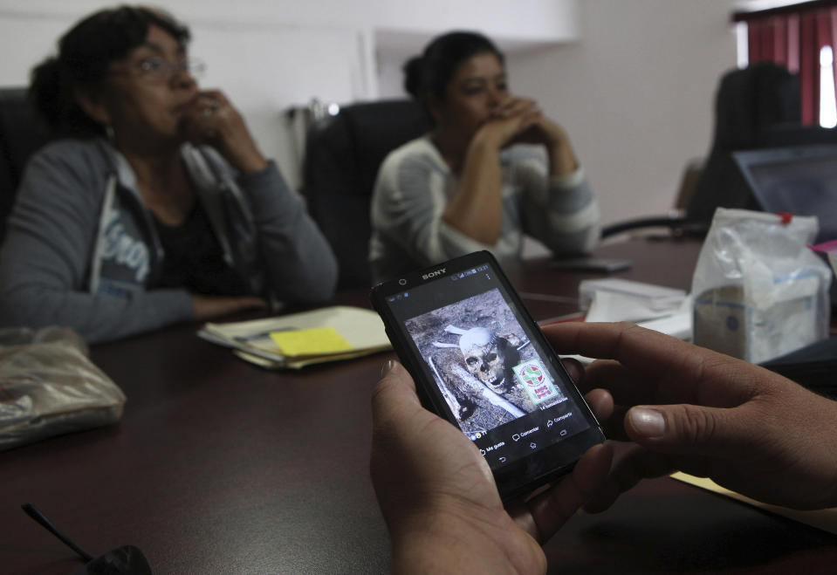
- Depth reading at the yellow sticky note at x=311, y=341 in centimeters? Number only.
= 97.8
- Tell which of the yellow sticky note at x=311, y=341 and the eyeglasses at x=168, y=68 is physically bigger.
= eyeglasses
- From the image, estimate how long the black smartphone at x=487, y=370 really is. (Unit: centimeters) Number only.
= 16.1
